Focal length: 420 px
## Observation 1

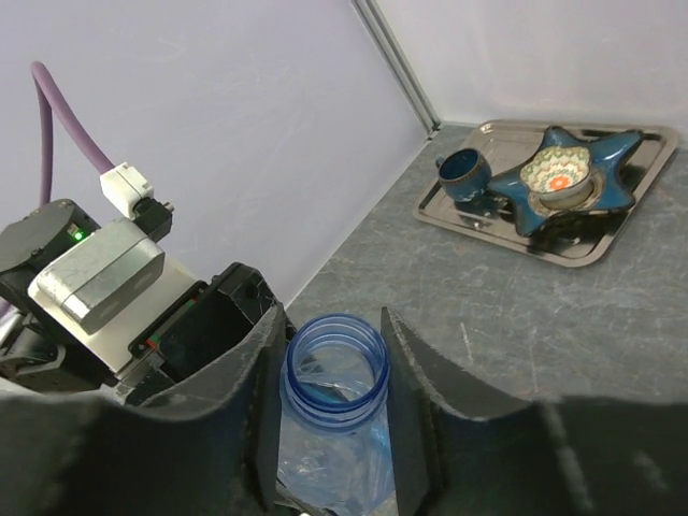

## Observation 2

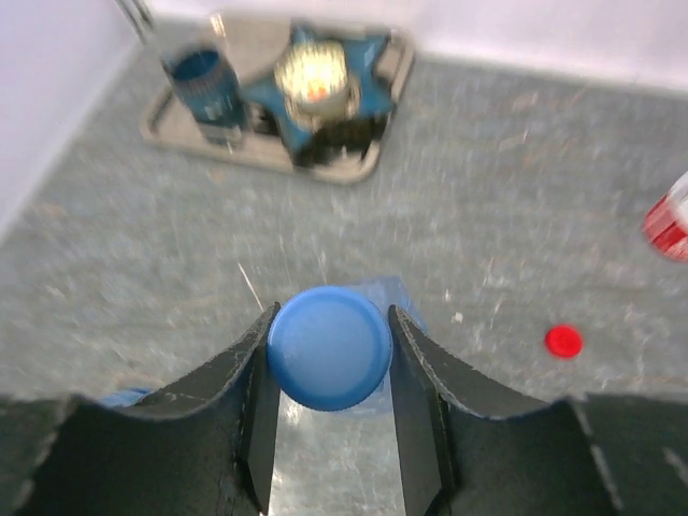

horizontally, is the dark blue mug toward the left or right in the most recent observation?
left
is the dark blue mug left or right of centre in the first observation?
right
